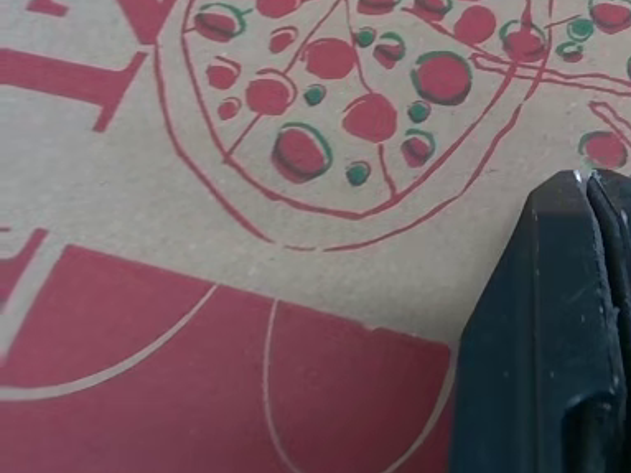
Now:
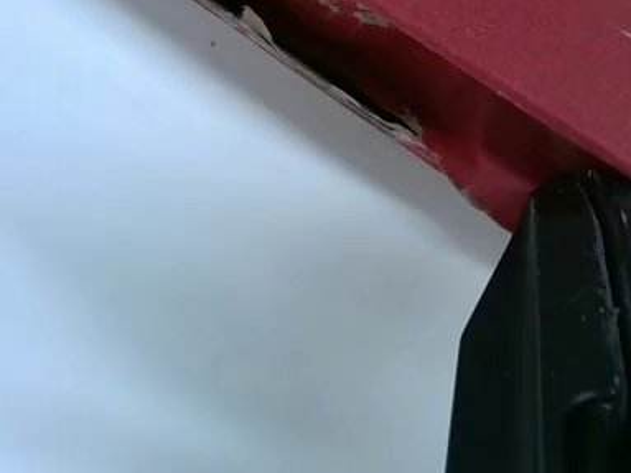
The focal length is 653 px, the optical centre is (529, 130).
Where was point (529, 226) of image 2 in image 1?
on the gripper
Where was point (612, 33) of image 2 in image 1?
out of view
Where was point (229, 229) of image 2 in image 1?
out of view
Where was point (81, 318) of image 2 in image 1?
out of view
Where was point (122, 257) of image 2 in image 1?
out of view
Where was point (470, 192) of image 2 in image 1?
out of view
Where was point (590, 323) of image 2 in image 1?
on the gripper
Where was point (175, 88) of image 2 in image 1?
out of view
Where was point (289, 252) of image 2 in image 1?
out of view
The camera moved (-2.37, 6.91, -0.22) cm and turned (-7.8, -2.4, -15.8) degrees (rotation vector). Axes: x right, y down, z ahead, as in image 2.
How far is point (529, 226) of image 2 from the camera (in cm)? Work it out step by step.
In image 1: it moves with the camera, so can't triangulate
Depth ≈ 7.8 cm
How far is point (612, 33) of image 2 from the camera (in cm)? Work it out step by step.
In image 1: out of view, so can't triangulate
Depth ≈ 9.0 cm
